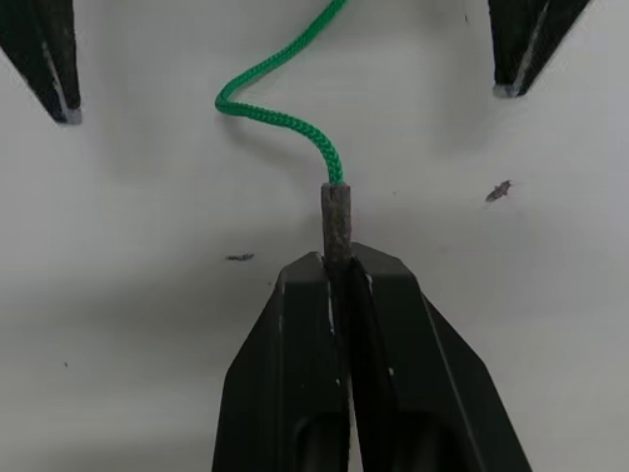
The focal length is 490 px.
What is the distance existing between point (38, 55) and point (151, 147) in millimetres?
31

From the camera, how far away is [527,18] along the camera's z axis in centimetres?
8.3

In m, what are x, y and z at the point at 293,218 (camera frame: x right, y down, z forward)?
(-0.005, -0.004, 0.107)

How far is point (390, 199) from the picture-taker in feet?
0.344

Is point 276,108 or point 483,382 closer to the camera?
point 483,382

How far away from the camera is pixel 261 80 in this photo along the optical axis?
4.18 inches

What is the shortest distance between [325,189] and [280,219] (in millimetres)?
13

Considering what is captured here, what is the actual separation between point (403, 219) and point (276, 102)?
0.122ft

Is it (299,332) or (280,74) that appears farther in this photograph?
(280,74)

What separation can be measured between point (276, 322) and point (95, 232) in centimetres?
5.5

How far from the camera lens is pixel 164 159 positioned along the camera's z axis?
105mm

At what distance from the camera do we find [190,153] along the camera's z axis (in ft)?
0.347

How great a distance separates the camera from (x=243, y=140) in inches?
4.22

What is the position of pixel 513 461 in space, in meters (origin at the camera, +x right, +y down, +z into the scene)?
(0.024, 0.027, 0.059)

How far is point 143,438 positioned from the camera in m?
0.096

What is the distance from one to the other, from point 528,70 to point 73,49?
0.269 feet

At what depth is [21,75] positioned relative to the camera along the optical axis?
0.080 metres

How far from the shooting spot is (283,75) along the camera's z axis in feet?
0.351

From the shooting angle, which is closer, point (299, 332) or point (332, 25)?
point (299, 332)

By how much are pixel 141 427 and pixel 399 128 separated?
8.2cm

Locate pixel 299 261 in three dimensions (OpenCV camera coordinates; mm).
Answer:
(-3, 5, 93)
